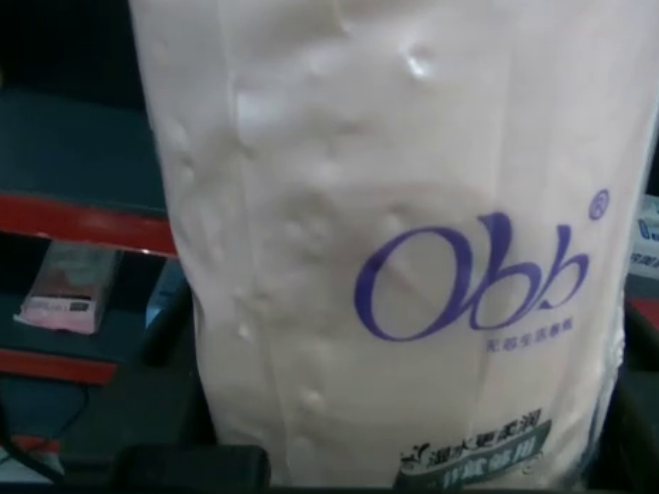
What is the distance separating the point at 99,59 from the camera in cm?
52.0

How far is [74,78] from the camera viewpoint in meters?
0.527

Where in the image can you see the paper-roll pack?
(408, 205)

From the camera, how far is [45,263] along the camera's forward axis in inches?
31.88

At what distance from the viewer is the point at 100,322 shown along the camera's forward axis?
0.799m

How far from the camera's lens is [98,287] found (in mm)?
802

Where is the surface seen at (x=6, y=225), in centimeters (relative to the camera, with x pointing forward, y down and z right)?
(46.0, -2.1, -31.2)

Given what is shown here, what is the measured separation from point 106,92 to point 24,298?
0.456 meters

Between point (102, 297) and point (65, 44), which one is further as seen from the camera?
point (102, 297)

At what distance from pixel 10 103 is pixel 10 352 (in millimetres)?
436

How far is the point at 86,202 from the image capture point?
0.451 m

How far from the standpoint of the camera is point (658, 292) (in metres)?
0.490

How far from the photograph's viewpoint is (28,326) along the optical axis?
0.777 m

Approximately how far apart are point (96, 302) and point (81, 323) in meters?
0.040

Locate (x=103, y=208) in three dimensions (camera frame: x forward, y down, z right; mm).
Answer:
(452, -37, -216)

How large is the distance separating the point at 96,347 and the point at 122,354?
43mm
